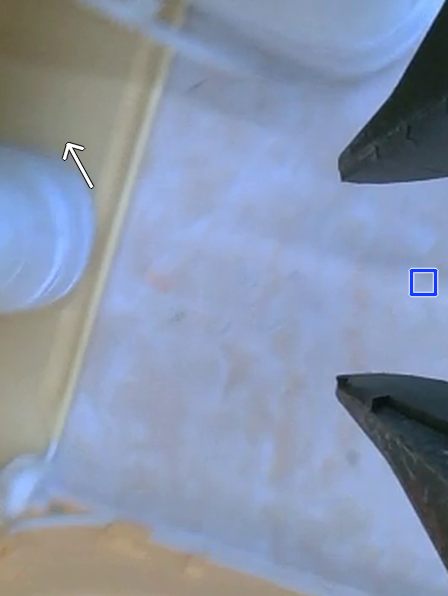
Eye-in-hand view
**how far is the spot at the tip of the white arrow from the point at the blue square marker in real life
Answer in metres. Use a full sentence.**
A straight line from the point at the blue square marker to the spot at the tip of the white arrow would be 0.176 m long.

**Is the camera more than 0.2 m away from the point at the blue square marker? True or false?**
true

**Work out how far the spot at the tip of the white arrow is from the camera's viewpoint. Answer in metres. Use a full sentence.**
From the viewpoint of this photo, the spot at the tip of the white arrow is 0.313 m away.

